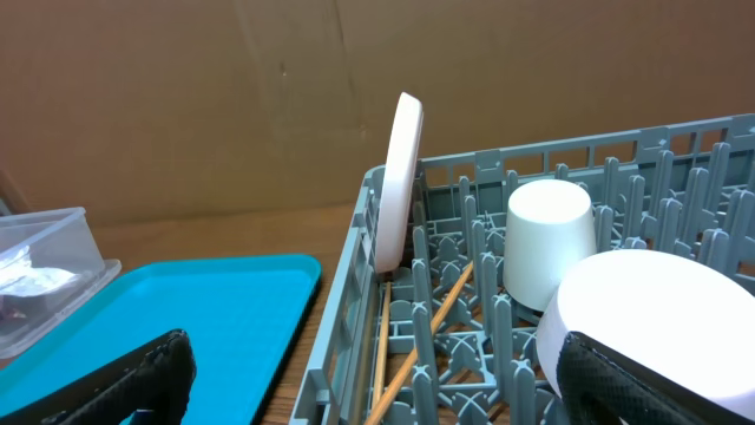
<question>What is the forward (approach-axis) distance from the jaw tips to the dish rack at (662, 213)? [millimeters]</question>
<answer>222 millimeters</answer>
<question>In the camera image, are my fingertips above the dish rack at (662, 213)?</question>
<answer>no</answer>
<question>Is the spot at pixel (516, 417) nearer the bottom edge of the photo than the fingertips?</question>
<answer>yes</answer>
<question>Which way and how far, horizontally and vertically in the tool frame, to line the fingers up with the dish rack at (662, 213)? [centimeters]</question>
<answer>24.3 centimeters to the right, then 6.4 centimeters down</answer>
